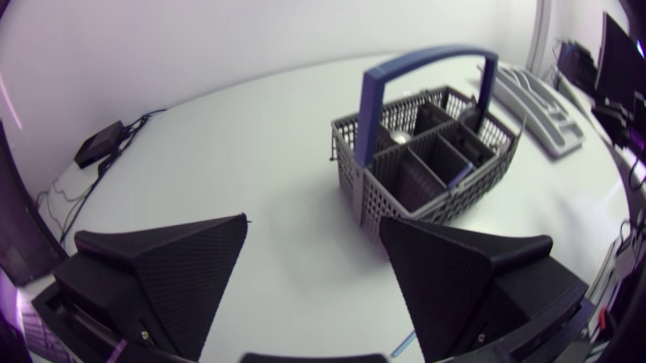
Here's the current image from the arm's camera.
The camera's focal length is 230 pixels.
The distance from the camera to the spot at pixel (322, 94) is 55.1 centimetres.
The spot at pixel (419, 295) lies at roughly 6.7 centimetres from the camera.
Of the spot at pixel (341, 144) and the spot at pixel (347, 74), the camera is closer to the spot at pixel (341, 144).
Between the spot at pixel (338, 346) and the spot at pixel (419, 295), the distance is 19.9 centimetres.
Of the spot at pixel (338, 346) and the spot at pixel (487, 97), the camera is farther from the spot at pixel (487, 97).
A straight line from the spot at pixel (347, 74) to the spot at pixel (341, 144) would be 43.7 centimetres long.
